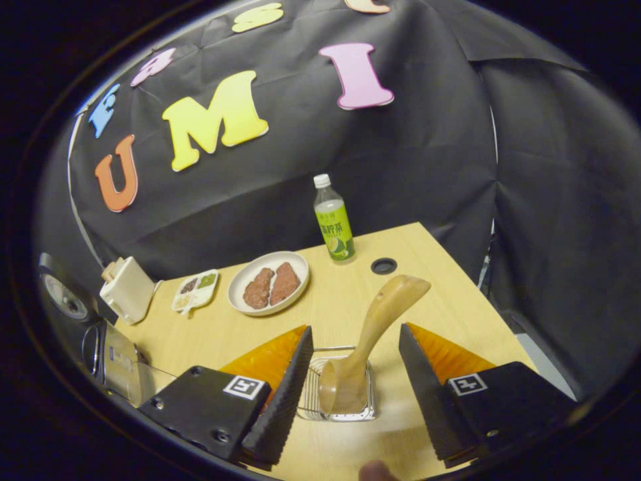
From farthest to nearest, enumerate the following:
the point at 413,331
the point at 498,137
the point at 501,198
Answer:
the point at 501,198 → the point at 498,137 → the point at 413,331

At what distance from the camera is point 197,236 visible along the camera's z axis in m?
0.66

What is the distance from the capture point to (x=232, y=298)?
435 millimetres

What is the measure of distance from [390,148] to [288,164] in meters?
0.31

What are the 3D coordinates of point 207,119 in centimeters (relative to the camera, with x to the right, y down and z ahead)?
(-37.8, -42.9, 50.0)

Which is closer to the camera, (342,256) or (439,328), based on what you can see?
(439,328)

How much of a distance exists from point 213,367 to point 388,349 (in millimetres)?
314

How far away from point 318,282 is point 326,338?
0.15 metres

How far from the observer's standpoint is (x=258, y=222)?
2.147 feet

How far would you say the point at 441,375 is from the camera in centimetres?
6.7

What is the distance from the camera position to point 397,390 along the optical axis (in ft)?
0.61

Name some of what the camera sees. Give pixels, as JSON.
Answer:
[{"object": "wire chopstick holder", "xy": [369, 408]}, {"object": "wooden spoon", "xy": [370, 341]}]

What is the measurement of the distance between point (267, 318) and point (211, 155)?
1.805ft

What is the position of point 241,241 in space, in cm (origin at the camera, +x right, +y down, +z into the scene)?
(-26.6, 0.3, 68.1)

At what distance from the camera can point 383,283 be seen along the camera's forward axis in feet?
1.25

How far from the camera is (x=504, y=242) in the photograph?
0.61m

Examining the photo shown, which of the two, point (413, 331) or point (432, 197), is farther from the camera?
point (432, 197)

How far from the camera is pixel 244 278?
508mm
